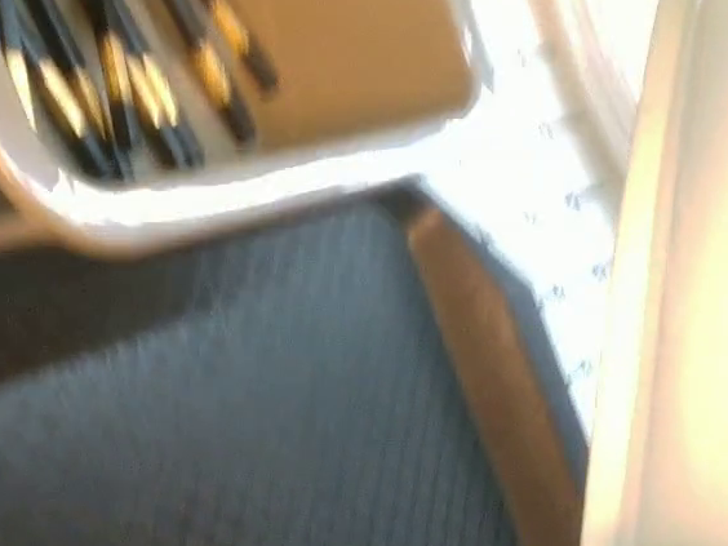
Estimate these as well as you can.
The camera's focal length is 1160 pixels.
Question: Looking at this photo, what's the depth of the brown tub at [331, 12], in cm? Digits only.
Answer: 43.0

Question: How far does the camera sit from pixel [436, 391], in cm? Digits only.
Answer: 48.4

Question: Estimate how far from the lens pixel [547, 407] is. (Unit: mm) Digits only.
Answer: 506

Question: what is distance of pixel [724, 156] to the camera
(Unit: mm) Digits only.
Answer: 108

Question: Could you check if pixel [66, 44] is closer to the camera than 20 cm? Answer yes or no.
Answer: No

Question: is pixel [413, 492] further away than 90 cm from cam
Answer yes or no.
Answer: No

